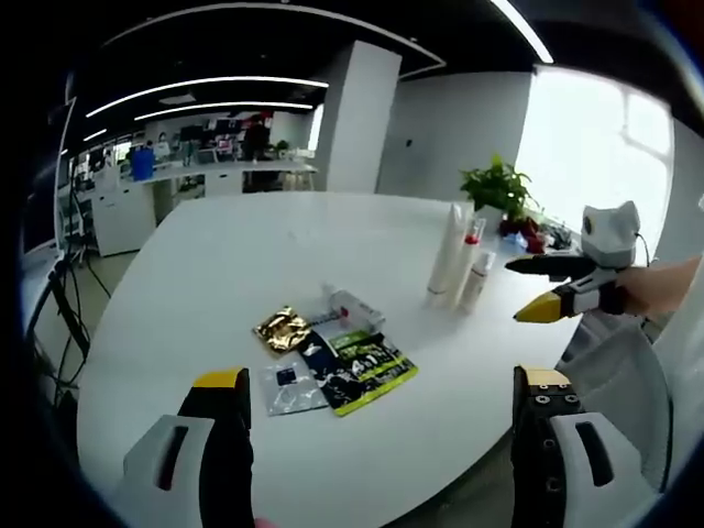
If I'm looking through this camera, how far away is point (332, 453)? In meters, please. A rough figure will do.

0.16

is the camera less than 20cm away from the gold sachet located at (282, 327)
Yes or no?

no

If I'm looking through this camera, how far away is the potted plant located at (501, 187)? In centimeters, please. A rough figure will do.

90

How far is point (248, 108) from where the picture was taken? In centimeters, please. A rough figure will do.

397

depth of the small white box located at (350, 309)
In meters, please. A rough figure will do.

0.32

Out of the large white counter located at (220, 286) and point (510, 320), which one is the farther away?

point (510, 320)

